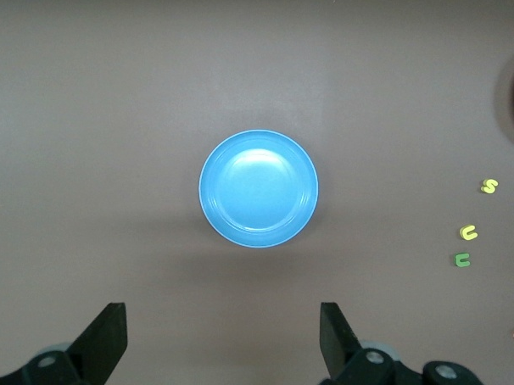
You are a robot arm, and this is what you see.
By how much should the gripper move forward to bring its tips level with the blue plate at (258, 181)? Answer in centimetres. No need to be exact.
40

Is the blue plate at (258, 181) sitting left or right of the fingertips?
right

